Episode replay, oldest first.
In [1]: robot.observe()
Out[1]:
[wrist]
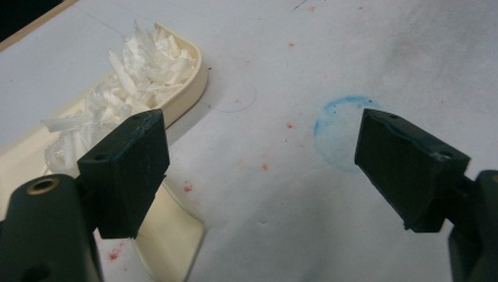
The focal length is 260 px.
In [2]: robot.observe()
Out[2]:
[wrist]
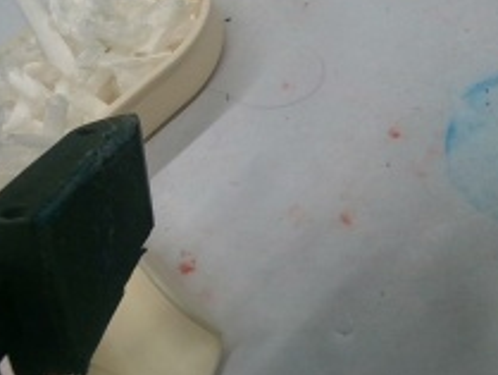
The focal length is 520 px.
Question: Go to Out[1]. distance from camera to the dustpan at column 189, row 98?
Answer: 6.6 inches from the camera.

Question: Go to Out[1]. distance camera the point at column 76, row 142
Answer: It's 5.3 inches away.

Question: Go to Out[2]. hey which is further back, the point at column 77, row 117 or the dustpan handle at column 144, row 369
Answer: The farther one is the point at column 77, row 117.

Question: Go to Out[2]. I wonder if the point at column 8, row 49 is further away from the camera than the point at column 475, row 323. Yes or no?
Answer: Yes

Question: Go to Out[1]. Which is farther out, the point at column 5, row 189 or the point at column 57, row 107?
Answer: That would be the point at column 57, row 107.

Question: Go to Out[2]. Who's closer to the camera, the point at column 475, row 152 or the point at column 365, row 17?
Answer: The point at column 475, row 152 is in front.

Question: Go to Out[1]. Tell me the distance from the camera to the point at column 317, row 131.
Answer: Looks like 5.7 inches.

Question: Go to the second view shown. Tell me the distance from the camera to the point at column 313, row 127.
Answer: It's roughly 6.1 inches from the lens.

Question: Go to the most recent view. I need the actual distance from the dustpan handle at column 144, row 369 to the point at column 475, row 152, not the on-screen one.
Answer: Best guess: 4.0 inches.

